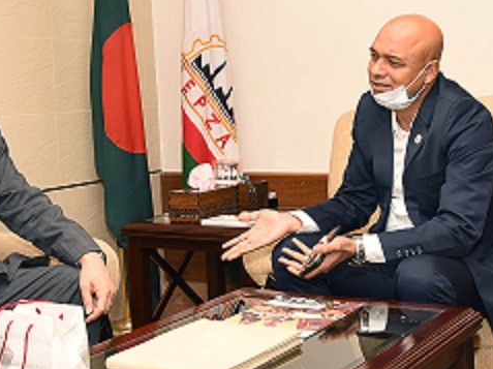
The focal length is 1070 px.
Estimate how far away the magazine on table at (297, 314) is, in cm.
267.6
